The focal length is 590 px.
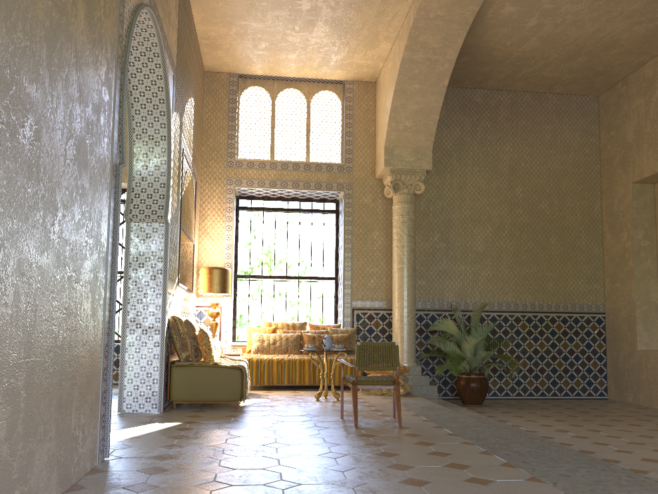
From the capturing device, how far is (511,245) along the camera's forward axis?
15790mm

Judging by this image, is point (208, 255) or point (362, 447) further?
point (208, 255)

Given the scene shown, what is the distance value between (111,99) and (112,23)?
774mm

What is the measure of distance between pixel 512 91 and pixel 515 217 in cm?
350

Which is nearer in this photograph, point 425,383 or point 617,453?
point 617,453

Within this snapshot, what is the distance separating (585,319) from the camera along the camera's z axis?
15749 millimetres

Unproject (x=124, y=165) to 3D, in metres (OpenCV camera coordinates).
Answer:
(-2.26, -0.90, 6.59)

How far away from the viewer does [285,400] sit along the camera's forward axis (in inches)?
447

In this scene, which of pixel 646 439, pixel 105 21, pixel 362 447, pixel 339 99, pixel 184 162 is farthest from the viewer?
pixel 339 99

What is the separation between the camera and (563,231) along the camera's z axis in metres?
16.0

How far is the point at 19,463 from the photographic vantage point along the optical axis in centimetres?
386

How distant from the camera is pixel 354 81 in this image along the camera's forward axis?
15911mm

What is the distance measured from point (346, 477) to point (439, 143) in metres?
12.0

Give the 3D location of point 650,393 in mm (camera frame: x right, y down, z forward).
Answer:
(7641, 3467, 13844)

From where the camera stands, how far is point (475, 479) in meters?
5.35

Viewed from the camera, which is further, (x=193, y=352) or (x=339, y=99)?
(x=339, y=99)

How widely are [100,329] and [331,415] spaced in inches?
184

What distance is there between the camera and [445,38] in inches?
497

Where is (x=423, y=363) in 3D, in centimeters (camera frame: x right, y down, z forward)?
(243, 301, 1507)

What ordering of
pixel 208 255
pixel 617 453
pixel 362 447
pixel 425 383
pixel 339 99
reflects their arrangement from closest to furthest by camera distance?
1. pixel 362 447
2. pixel 617 453
3. pixel 425 383
4. pixel 208 255
5. pixel 339 99

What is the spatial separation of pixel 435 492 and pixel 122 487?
2.67 meters

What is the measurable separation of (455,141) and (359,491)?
493 inches

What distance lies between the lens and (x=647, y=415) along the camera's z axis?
1250cm
